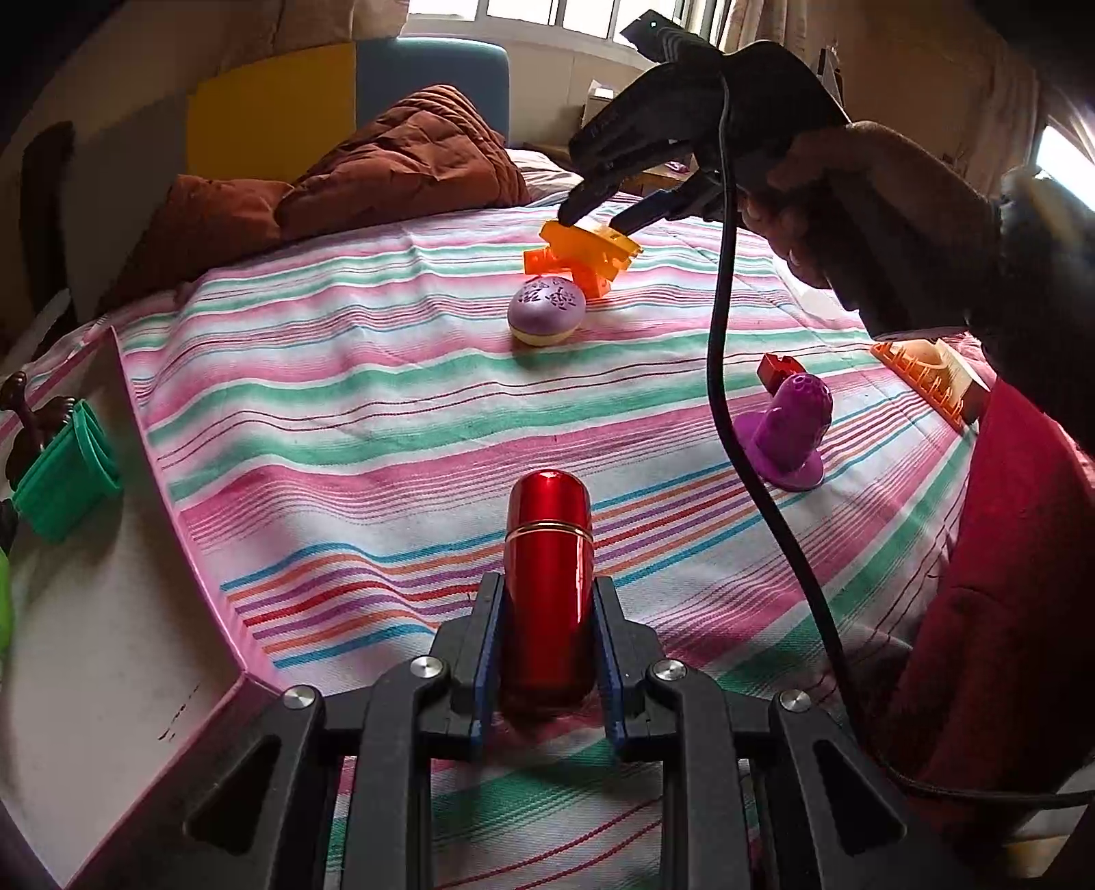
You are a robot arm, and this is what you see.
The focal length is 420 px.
the red cylinder at (x=549, y=526) width (real) (inches) ... 0.9
